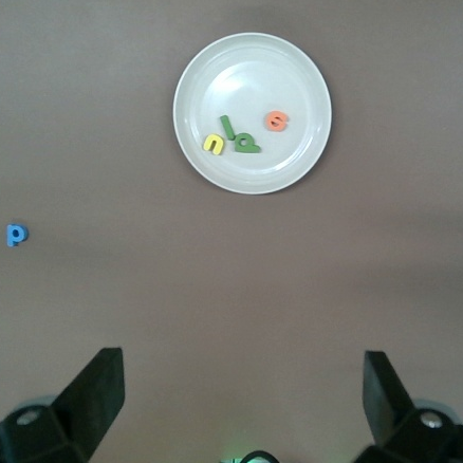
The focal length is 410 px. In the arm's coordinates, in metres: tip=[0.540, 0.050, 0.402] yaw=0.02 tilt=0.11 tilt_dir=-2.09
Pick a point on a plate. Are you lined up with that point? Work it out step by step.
Plate: at (254, 79)
Going straight down, the gripper lands at: (280, 192)
Error right in the image ≈ -0.030 m
Error up in the image ≈ 0.147 m
Image right, in the arm's axes = (cos(yaw), sin(yaw)) = (cos(0.02), sin(0.02)) = (1.000, 0.020)
Image up, in the arm's axes = (-sin(yaw), cos(yaw)) = (-0.020, 1.000)
Move = error right × image right + error up × image up = -0.030 × (1.000, 0.020) + 0.147 × (-0.020, 1.000) = (-0.033, 0.146) m
Target = tip + move = (0.540, 0.050) + (-0.033, 0.146) = (0.507, 0.196) m
Length of the move = √((-0.033)² + 0.146²) = 0.150 m
Lined up (within 0.02 m)? 0.150 ≥ 0.02, so no
